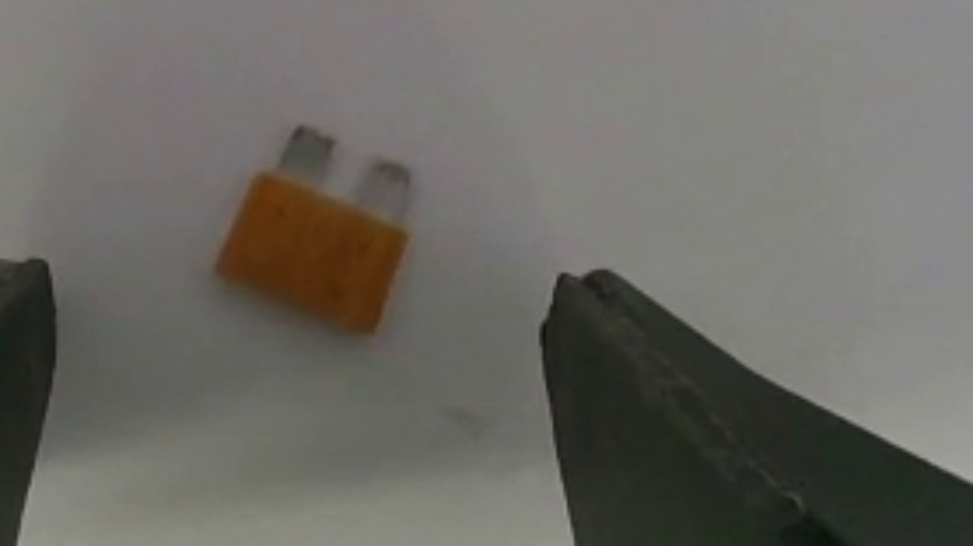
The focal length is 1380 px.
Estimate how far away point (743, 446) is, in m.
0.093
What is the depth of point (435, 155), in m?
0.154
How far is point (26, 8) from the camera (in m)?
0.150
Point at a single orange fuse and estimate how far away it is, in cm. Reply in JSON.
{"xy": [313, 239], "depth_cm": 15.3}
